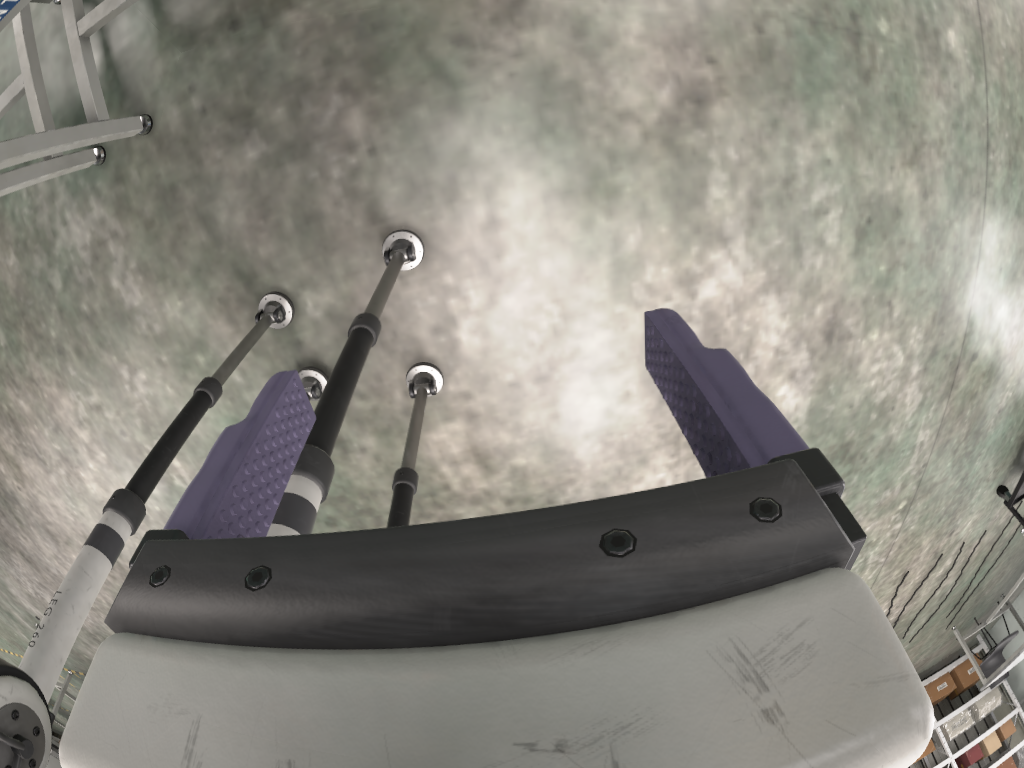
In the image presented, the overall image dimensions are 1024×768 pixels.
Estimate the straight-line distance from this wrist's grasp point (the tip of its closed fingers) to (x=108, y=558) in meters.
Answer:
0.613

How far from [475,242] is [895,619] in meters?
3.777

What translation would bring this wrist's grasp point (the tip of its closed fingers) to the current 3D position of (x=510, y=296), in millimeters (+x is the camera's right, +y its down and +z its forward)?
(10, -203, 1001)

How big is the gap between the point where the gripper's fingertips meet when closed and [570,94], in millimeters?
987

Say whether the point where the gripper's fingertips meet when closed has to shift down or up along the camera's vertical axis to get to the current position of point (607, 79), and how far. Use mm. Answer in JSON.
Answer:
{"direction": "up", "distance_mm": 648}

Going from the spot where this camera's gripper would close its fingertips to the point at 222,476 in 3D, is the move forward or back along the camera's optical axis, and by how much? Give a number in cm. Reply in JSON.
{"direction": "back", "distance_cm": 4.9}

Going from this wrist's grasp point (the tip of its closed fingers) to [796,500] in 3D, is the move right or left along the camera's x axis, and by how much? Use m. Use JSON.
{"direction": "right", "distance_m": 0.052}

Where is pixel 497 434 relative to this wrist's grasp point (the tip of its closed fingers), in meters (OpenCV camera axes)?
(-0.027, 0.146, 1.209)

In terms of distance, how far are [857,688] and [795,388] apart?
155.9 centimetres

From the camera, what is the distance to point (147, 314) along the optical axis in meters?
1.095

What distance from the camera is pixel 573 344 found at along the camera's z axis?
1229 millimetres

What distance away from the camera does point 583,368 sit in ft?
4.156

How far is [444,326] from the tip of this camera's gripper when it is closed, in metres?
1.051

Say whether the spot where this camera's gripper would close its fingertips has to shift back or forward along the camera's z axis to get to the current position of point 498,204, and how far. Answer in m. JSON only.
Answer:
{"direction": "forward", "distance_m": 0.885}

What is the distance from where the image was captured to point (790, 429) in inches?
3.47

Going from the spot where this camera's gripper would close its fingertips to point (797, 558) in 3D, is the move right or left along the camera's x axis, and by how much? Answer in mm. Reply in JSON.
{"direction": "right", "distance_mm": 48}

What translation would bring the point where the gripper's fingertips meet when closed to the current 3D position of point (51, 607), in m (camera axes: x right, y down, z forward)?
(-0.512, 0.260, 0.187)

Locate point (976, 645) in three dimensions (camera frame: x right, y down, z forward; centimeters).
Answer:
(638.0, 359.2, 384.2)

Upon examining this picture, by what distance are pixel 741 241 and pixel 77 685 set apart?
611.9cm

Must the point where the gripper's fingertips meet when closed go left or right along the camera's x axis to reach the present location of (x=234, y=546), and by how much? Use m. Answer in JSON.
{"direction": "left", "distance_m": 0.030}
